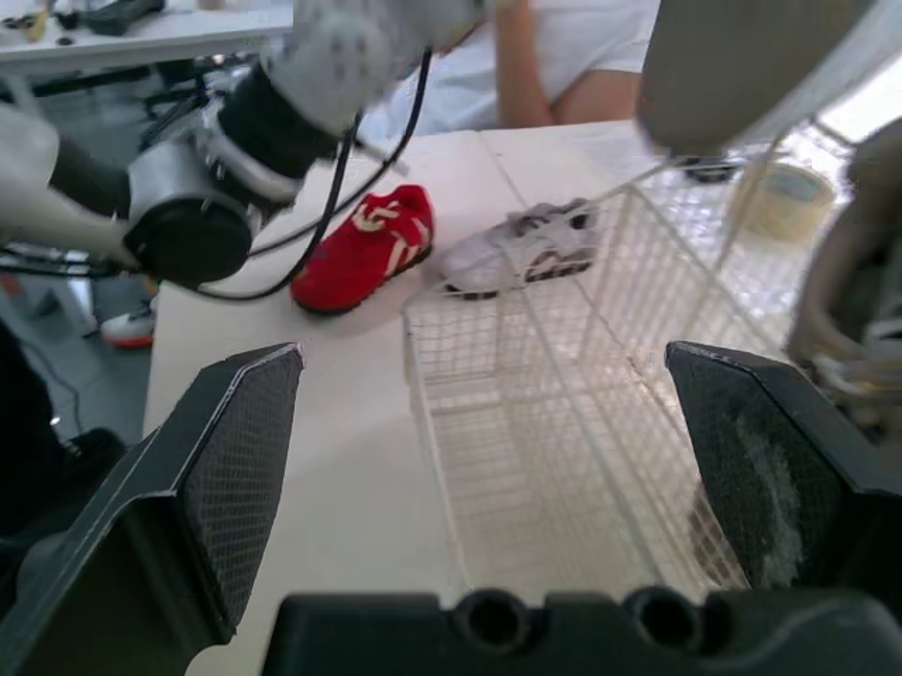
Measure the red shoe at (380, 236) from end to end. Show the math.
Actual size ≈ 15.7 cm
Edges: (293, 298), (430, 202)
Size in the image = sqrt((430 - 293)^2 + (298 - 202)^2) = 167 px
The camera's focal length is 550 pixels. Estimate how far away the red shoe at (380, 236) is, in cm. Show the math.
Distance from the camera = focal length * actual size / size in the image = 550 * 15.7 / 167 = 51.7 cm
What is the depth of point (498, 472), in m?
0.391
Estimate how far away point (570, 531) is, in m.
0.360
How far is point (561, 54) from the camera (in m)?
0.850
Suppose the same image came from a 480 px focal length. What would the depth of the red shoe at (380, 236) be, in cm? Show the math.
Distance from the camera = focal length * actual size / size in the image = 480 * 15.7 / 167 = 45.1 cm
